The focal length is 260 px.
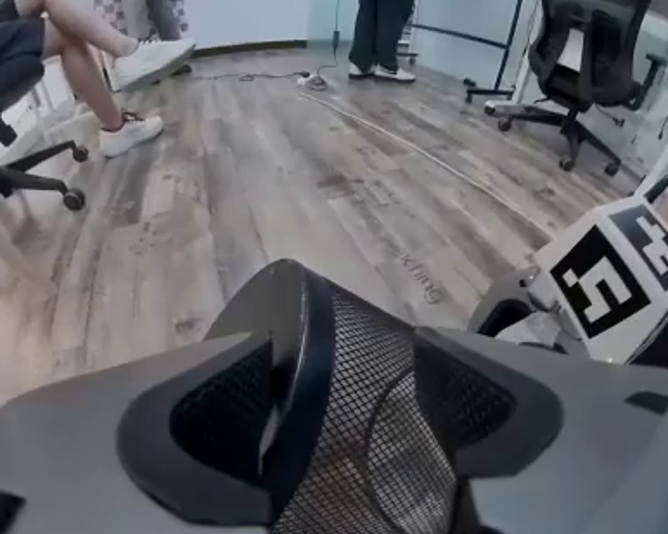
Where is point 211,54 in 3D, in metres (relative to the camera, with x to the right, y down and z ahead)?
(-1.387, -2.238, 2.084)

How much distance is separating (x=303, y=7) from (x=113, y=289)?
329.7cm

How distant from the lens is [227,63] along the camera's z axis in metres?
1.819

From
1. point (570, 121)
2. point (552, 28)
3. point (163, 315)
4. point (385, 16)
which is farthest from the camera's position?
point (385, 16)

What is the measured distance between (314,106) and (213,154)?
0.603 m

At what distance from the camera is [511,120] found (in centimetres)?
103.8

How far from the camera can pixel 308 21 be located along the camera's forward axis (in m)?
2.145

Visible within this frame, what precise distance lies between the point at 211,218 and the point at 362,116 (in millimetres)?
843

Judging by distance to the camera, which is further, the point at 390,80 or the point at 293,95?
the point at 390,80

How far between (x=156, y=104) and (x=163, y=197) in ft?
3.371

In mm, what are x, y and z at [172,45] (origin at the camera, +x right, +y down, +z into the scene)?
(-541, -675, 565)

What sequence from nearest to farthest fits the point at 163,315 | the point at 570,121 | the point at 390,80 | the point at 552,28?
1. the point at 163,315
2. the point at 552,28
3. the point at 570,121
4. the point at 390,80

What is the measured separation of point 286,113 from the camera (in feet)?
3.448

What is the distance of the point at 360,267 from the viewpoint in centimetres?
55.0

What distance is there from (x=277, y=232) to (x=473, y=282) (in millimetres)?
452

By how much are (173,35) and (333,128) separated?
207.2 cm

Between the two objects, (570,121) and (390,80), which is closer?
(570,121)

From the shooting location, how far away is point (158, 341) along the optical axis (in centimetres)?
42.9

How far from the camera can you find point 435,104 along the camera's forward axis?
4.032ft

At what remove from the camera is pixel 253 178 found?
72.3 cm

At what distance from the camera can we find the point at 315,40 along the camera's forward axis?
2.350m

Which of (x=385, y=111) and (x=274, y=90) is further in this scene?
(x=274, y=90)

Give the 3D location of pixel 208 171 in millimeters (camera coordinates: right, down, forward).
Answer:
(-402, -286, 742)
